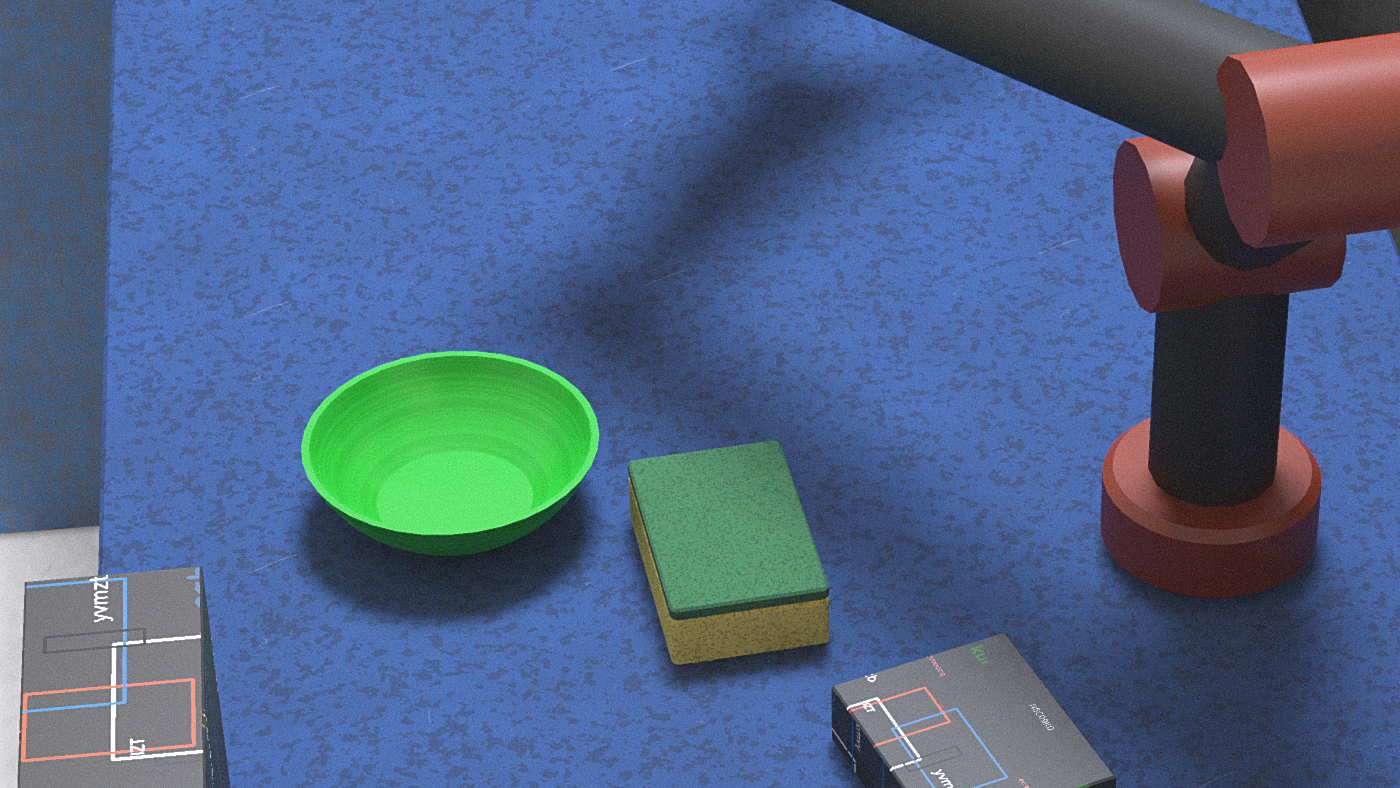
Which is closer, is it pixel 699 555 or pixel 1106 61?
pixel 1106 61

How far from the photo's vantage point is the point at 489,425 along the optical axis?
1.704m

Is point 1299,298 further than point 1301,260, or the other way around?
point 1299,298

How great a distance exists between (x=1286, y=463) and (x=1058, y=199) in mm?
250

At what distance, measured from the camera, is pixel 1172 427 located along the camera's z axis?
5.248ft

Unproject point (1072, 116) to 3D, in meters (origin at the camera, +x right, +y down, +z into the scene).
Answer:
(0.171, -0.127, 1.896)

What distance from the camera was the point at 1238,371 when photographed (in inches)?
61.91

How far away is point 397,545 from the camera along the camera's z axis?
1630mm

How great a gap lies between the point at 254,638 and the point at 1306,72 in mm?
490

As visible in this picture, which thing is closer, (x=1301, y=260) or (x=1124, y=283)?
(x=1301, y=260)

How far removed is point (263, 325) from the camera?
1783 millimetres

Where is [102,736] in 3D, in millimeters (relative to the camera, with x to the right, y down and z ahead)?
(-184, 105, 1273)

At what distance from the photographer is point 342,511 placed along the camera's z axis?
1.626 meters

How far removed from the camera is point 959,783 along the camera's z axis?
150.2 centimetres

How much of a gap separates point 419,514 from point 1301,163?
1.478ft

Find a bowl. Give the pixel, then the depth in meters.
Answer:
(450, 450), 1.703 meters

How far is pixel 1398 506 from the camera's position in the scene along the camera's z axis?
5.463 feet

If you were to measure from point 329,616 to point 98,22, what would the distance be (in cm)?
116.7
